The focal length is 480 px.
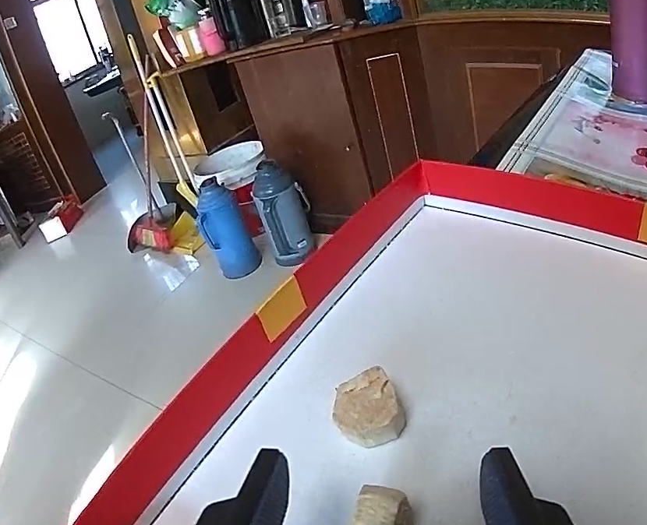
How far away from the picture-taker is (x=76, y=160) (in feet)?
10.390

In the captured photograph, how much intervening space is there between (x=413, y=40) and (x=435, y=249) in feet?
4.253

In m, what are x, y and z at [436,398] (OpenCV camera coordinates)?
(0.041, 0.049, 0.166)

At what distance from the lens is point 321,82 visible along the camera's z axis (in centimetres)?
141.0

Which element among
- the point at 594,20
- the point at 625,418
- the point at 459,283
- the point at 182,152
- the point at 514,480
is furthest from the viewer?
the point at 182,152

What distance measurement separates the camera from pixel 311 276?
20.8 centimetres

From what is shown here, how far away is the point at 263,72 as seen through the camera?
4.914 ft

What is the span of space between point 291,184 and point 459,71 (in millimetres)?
647

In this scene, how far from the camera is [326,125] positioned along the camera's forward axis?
1.508m

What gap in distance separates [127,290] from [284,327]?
75.69 inches

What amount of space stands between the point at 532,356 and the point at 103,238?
2695mm

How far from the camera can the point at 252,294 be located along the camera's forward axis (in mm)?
1637

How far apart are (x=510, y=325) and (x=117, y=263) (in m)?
2.267

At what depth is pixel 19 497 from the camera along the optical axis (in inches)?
45.24

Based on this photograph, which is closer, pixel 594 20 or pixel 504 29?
pixel 594 20

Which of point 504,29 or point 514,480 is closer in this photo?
point 514,480

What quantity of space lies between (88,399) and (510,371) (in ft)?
5.186

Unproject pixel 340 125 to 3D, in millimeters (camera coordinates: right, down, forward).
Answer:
(45, -438, 1481)

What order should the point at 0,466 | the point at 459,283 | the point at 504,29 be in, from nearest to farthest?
the point at 459,283
the point at 504,29
the point at 0,466

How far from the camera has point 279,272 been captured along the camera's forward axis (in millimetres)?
1700

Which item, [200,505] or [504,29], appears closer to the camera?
[200,505]

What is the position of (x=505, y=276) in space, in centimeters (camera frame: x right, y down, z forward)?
(8.4, 0.5, 21.2)

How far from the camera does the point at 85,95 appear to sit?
3.934 meters
